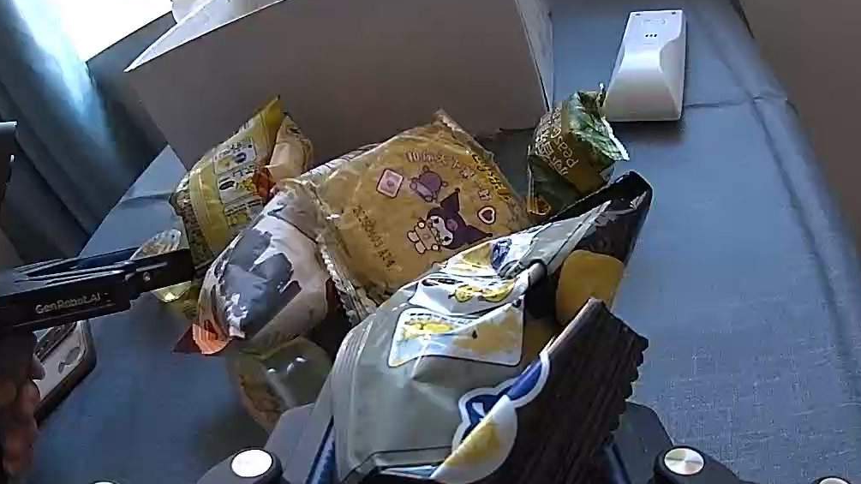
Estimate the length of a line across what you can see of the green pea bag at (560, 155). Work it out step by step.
Actual size ≈ 4.3 cm
Edges: (527, 171), (612, 131)
Size in pixels = √((612 − 527)² + (171 − 131)²) = 94 px
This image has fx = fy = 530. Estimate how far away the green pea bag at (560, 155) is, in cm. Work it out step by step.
Distance = focal length × actual size / size in pixels = 530 × 4.3 / 94 = 24.2 cm
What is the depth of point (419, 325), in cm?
9.3
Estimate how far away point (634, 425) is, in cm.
8.8
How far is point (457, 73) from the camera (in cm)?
29.0
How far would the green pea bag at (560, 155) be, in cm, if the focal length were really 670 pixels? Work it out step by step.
Distance = focal length × actual size / size in pixels = 670 × 4.3 / 94 = 30.6 cm
